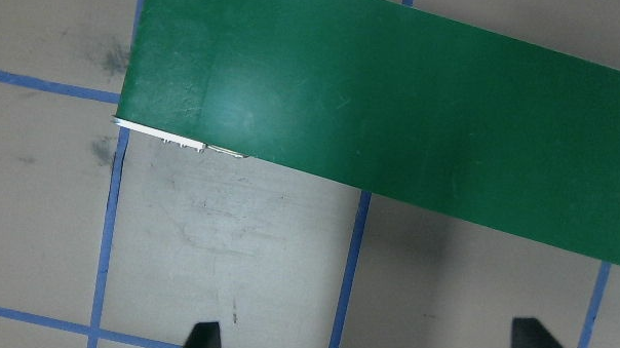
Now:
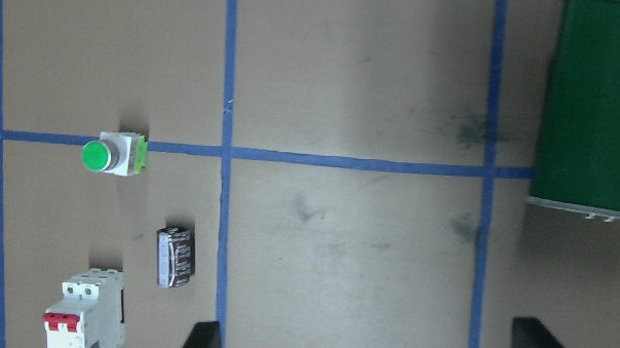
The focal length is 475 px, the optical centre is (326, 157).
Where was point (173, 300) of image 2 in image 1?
out of view
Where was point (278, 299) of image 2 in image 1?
out of view
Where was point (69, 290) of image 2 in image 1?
out of view
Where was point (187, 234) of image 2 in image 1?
out of view
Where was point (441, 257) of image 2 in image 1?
[80, 176]
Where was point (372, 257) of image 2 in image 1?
[16, 169]
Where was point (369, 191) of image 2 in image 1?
[18, 105]
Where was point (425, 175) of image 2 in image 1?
[71, 96]
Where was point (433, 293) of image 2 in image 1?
[71, 209]
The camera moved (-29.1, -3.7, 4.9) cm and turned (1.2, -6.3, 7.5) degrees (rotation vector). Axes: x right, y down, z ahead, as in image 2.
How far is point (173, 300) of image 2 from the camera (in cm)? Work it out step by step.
In image 1: out of view, so can't triangulate
Depth ≈ 47.5 cm
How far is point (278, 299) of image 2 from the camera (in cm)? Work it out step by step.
In image 1: out of view, so can't triangulate
Depth ≈ 46.2 cm
